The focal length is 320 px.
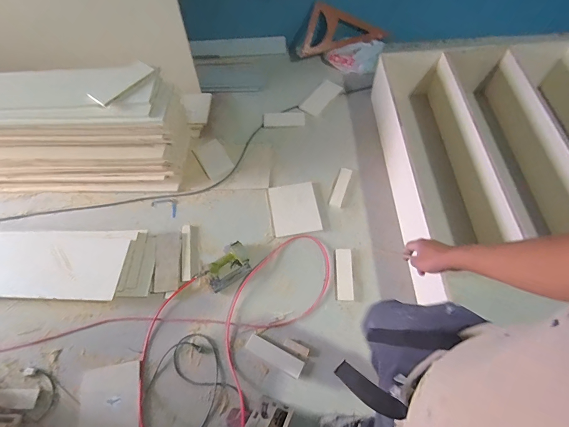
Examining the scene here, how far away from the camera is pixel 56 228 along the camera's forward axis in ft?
6.152

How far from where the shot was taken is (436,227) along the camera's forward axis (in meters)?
1.704

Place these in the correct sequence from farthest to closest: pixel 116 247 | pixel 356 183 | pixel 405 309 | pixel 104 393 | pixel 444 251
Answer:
1. pixel 356 183
2. pixel 116 247
3. pixel 104 393
4. pixel 405 309
5. pixel 444 251

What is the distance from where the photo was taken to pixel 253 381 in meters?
1.342

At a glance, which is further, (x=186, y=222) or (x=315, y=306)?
(x=186, y=222)

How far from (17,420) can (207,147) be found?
1.551 m

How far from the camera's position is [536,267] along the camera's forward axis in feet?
1.472

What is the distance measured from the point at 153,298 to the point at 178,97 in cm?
103.9

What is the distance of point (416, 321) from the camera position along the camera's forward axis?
655 mm

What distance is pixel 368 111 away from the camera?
1909 mm

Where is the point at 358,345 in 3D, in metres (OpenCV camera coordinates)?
(0.311, 0.557, 1.365)

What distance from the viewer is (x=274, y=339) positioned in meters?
1.420

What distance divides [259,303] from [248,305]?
0.167ft

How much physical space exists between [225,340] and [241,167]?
3.306ft

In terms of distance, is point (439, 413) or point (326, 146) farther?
point (326, 146)

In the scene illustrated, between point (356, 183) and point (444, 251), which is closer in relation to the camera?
point (444, 251)

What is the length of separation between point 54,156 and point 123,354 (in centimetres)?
113.2

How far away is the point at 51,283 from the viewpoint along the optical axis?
155.5 centimetres

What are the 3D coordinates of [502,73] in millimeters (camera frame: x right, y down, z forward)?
(1327, -853, 1972)

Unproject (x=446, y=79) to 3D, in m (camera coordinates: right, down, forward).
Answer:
(0.934, -0.769, 1.866)

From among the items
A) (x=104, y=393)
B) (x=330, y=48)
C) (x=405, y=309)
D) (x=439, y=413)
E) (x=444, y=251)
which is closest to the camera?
(x=439, y=413)

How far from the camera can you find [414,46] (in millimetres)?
2477

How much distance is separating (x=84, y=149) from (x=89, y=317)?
0.873 meters
